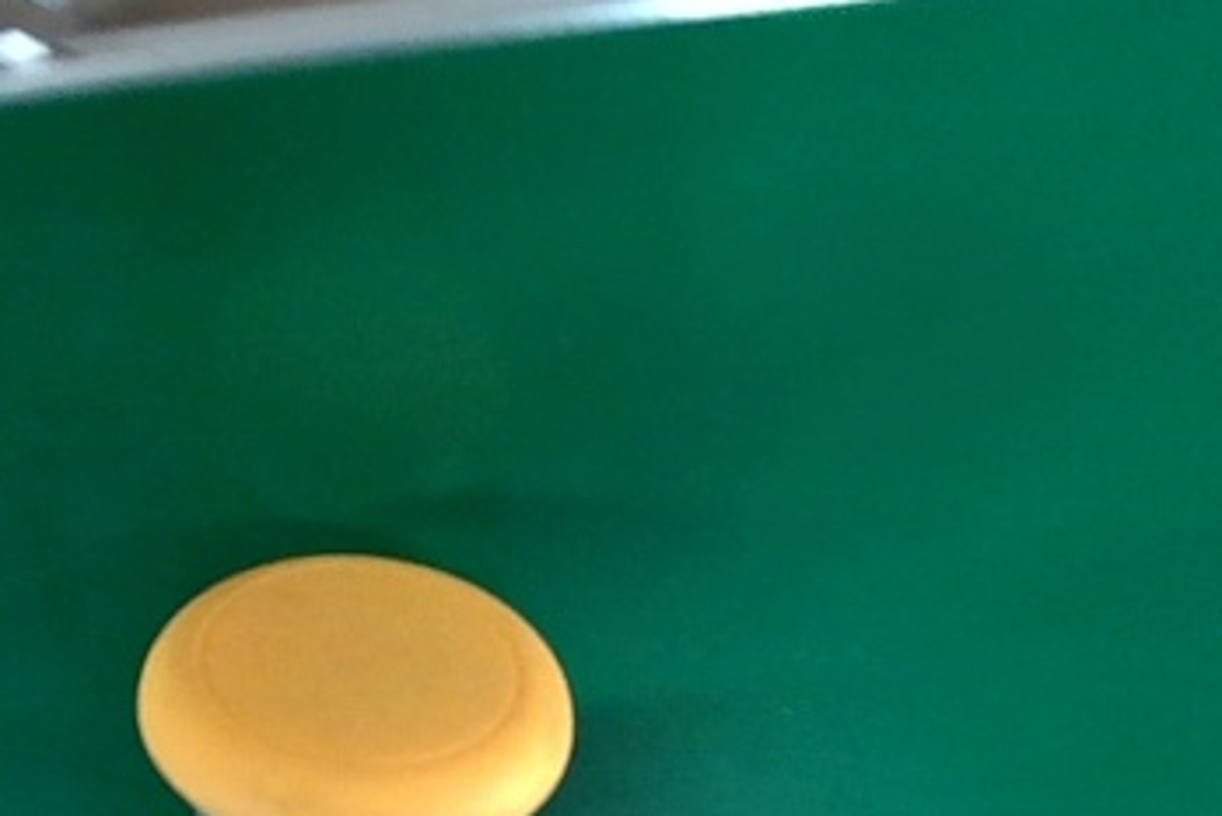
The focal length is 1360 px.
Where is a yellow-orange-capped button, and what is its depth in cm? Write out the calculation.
Location: (355, 712)
Edges: (138, 714), (572, 714)
Size in the image = 572 - 138 = 434 px
Physical size: about 4.0 cm
Distance from the camera = focal length * physical size / size in the image = 1360 * 4.0 / 434 = 12.5 cm
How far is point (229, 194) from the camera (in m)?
0.13
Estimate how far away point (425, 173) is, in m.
0.13
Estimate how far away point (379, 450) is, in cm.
14.7
